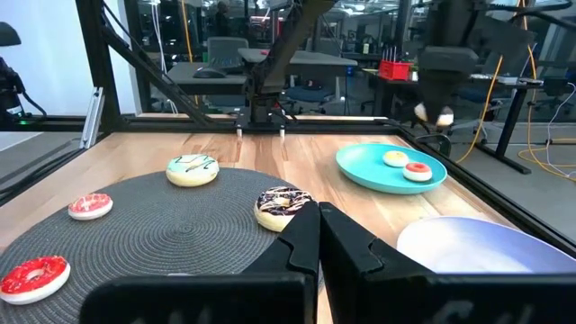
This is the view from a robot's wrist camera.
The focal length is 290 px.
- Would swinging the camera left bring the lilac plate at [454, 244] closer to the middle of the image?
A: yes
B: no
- B
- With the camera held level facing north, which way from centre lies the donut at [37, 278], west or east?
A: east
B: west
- B
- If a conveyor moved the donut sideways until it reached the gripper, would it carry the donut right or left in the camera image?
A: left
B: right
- B
